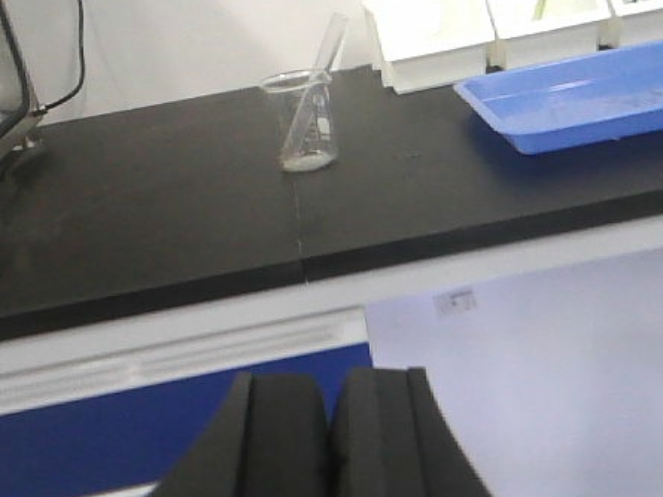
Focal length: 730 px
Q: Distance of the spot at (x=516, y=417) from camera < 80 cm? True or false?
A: false
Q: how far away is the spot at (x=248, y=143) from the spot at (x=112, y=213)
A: I get 22.6 cm.
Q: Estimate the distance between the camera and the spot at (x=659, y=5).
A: That's 100.2 cm.
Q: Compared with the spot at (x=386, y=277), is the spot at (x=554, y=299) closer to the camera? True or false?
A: false
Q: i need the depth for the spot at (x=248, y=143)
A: 96.2 cm.
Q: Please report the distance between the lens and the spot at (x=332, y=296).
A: The spot at (x=332, y=296) sits about 64.1 cm away.
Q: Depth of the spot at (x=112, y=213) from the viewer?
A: Depth: 80.6 cm.
